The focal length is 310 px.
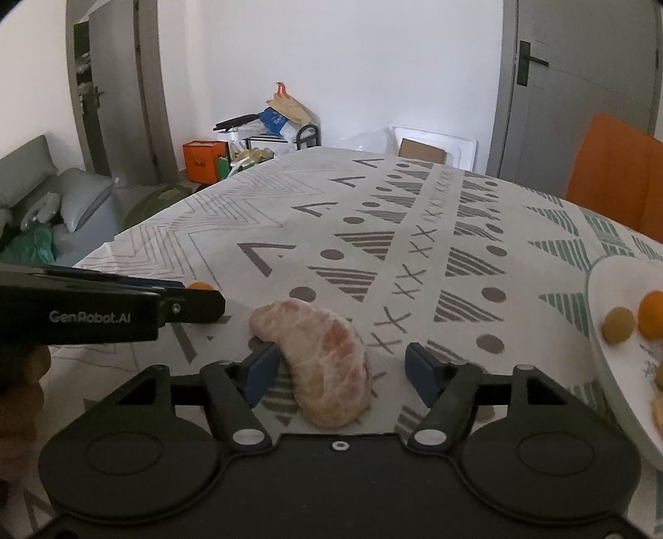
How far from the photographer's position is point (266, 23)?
145.8 centimetres

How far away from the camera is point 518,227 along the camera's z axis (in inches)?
10.91

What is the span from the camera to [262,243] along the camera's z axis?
253 millimetres

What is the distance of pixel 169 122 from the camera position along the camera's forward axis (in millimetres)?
2086

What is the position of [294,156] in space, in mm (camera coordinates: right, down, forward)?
(-72, -185, 457)

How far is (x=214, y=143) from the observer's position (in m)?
2.093

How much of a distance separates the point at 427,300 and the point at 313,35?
6.167 ft

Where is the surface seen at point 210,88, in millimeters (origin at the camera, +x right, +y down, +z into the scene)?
(-1008, -1444, 1929)

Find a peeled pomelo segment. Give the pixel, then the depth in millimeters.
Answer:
[321, 363], 131 millimeters

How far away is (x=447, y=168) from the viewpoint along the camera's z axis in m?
0.412

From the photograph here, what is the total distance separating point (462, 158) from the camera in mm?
1448

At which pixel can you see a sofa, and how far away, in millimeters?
(86, 240), 1102 millimeters

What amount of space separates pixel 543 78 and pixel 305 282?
5.146 ft

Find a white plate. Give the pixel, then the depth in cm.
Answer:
[601, 348], 11.3 cm

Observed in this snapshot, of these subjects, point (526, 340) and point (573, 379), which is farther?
point (526, 340)

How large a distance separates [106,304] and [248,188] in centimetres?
29.2

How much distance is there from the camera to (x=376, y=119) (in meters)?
1.575

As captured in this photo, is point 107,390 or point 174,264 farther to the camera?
point 174,264

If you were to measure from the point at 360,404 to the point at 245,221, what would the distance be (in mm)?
217

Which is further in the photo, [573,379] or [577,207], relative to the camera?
[577,207]
